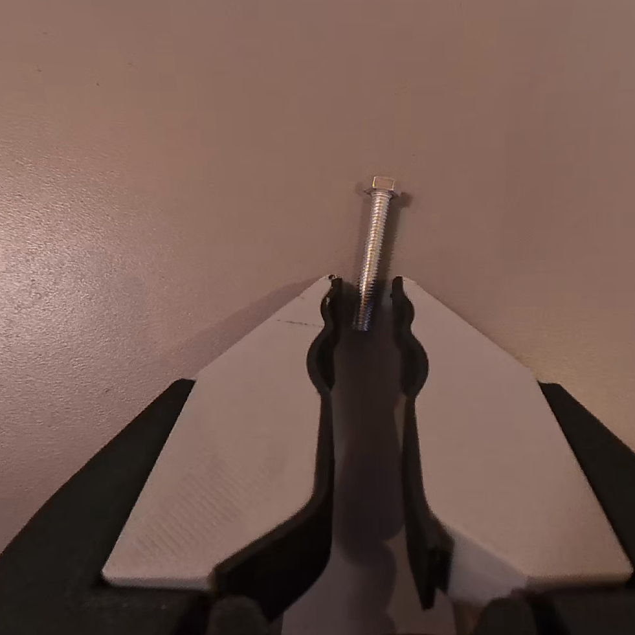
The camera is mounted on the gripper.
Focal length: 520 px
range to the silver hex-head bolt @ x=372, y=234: 5.9 in
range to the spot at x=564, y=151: 6.2 in
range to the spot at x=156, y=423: 3.5 in
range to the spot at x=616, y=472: 2.9 in
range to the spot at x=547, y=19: 6.4 in
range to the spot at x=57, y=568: 2.6 in
